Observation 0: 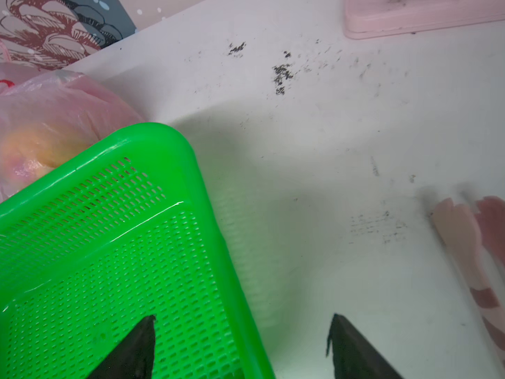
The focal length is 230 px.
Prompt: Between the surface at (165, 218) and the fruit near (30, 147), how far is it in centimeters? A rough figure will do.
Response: 14

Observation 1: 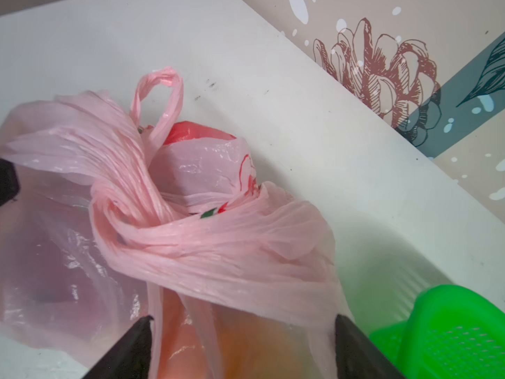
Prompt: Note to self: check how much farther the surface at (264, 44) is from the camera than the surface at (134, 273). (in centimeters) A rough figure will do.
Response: 33

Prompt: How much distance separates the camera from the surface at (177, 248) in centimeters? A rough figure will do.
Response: 11

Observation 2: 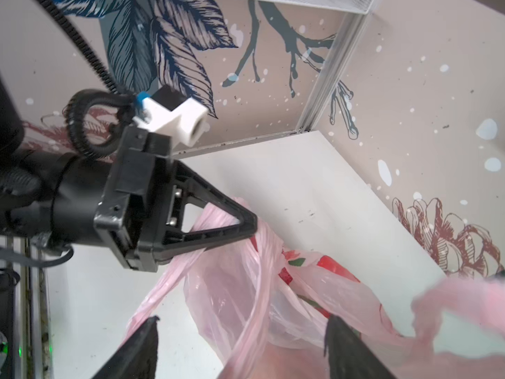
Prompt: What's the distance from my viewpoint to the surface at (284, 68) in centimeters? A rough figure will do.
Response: 60

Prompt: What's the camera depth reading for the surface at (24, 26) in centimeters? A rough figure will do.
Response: 32

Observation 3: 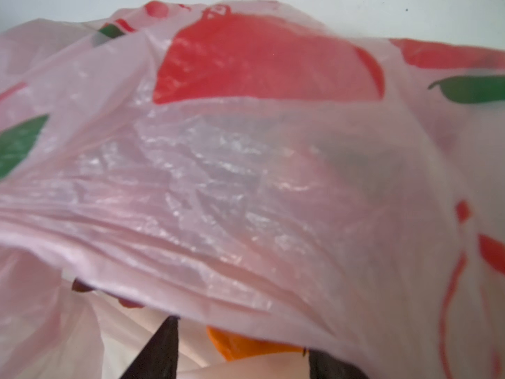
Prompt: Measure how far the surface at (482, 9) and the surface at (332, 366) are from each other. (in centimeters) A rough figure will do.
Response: 29

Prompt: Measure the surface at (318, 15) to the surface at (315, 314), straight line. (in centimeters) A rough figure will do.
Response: 22

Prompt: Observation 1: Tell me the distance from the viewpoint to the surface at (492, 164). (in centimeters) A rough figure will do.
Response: 41

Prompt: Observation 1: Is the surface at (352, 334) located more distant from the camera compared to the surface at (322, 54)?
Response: no

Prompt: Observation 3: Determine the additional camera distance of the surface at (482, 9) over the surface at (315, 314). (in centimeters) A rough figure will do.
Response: 13

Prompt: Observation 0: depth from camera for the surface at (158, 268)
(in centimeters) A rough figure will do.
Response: 25

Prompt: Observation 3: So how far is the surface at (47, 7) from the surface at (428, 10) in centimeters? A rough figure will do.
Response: 34

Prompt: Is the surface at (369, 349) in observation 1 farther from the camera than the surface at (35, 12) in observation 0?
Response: no

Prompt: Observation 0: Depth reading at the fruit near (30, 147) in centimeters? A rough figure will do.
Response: 22

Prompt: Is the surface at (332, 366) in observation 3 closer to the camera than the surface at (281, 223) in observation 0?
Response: yes

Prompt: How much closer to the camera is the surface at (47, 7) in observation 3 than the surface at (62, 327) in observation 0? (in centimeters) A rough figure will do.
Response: 5

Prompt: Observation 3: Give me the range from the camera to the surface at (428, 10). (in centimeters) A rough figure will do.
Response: 21

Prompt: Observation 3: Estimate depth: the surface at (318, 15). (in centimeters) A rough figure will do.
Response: 21

